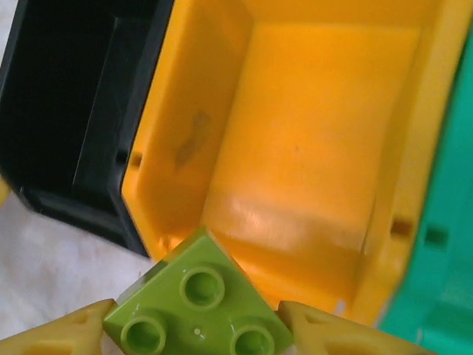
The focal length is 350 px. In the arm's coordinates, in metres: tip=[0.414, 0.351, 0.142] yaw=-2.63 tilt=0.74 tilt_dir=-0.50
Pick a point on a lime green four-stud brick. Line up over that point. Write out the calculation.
Lime green four-stud brick: pixel (198, 323)
Where the gripper would land: (195, 321)
Error right in the picture ≈ 0.009 m
Error up in the picture ≈ 0.003 m
Picture right, in the arm's axes = (cos(yaw), sin(yaw)) = (cos(-2.63), sin(-2.63)) = (-0.872, -0.490)
Picture up, in the arm's axes = (-sin(yaw), cos(yaw)) = (0.490, -0.872)
Move = error right · picture right + error up · picture up = 0.009 · (-0.872, -0.490) + 0.003 · (0.490, -0.872) = (-0.006, -0.007) m
New position = tip + move = (0.414, 0.351) + (-0.006, -0.007) = (0.408, 0.344) m
Length of the move = √((-0.006)² + (-0.007)²) = 0.009 m
Lined up before the move (within 0.02 m)? 0.009 < 0.02, so yes
